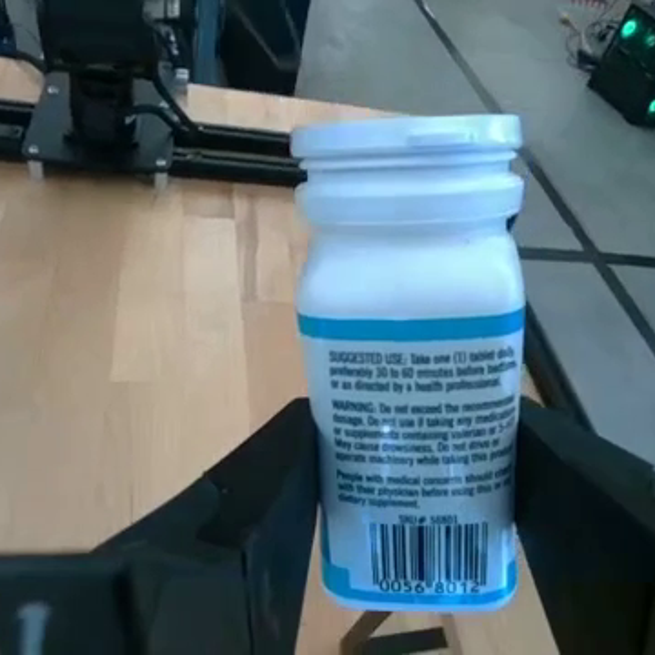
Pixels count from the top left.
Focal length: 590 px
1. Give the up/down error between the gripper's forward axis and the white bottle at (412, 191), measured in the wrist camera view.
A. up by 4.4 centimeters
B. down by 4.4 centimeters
A.
